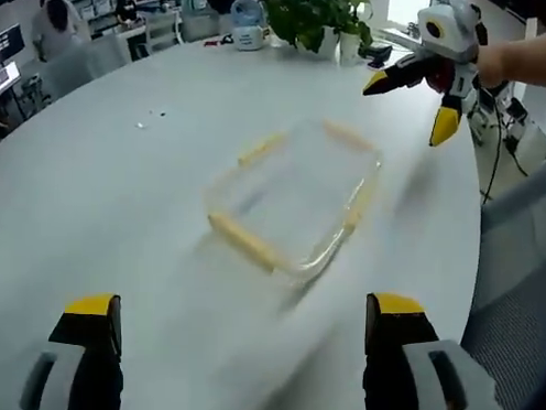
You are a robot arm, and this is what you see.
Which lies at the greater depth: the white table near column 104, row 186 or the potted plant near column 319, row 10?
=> The potted plant
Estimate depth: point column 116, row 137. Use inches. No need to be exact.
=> Roughly 14 in
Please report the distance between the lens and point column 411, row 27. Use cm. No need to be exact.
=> Roughly 252 cm
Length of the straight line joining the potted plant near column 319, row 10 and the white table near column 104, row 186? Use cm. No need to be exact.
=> Roughly 72 cm
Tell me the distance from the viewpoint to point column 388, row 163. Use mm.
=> Roughly 328 mm
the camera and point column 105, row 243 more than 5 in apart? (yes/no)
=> Yes
